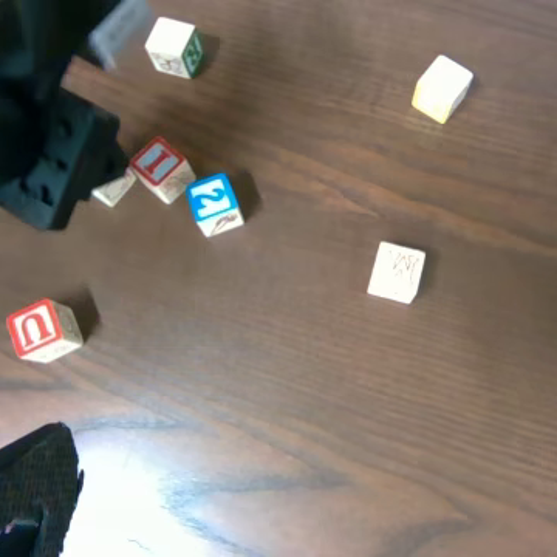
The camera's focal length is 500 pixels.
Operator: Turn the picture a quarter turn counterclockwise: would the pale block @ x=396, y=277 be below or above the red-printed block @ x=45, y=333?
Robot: above
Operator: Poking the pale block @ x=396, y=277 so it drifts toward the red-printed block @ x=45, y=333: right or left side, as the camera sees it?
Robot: right
